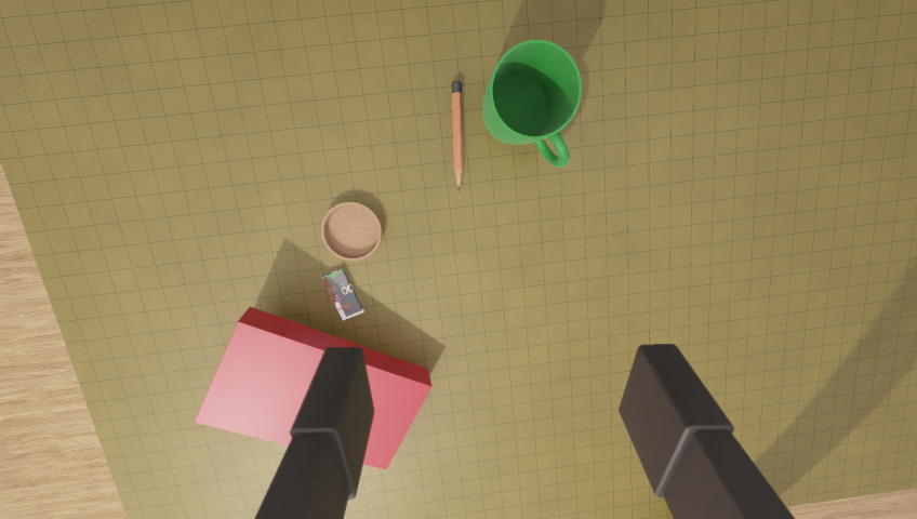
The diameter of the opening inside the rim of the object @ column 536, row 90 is 7 cm.
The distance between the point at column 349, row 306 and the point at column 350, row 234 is 8 cm.
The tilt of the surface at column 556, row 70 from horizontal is 89°.
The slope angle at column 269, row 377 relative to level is 10°.
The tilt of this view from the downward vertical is 12°.
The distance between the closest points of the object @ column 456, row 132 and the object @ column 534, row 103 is 2 cm.
